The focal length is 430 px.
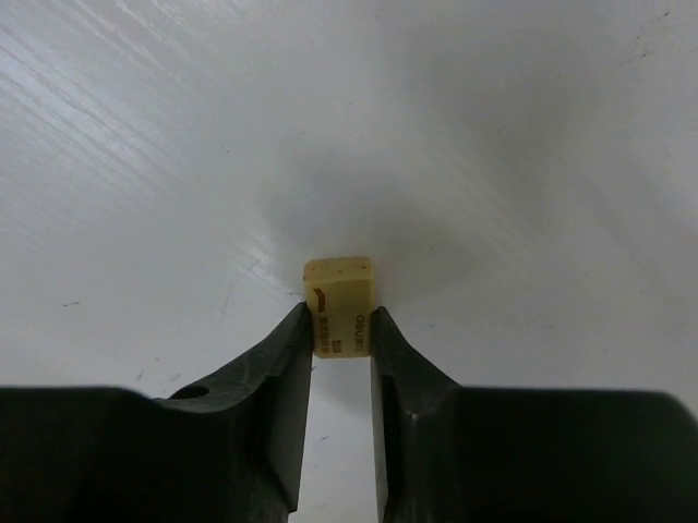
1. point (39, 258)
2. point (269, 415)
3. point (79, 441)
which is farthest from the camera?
point (39, 258)

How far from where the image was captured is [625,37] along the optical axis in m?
0.108

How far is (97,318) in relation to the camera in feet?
0.500

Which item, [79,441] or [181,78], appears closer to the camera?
[79,441]

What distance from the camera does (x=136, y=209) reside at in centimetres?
13.0

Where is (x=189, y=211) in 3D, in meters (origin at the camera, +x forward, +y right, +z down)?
(0.131, -0.052, -0.014)

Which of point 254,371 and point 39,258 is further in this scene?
point 39,258

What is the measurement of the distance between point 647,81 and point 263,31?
0.335 feet

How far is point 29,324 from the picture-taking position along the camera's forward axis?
153 mm

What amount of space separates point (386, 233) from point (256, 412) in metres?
0.079

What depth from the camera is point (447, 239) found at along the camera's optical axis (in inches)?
5.48

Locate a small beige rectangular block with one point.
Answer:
(340, 293)

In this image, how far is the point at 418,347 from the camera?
0.165 m

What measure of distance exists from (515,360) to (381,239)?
0.260 ft

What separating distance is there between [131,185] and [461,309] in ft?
0.380

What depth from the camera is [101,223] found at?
132 mm

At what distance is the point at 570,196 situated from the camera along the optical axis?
5.20 inches

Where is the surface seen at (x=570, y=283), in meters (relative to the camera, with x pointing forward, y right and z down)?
(0.151, 0.075, 0.009)
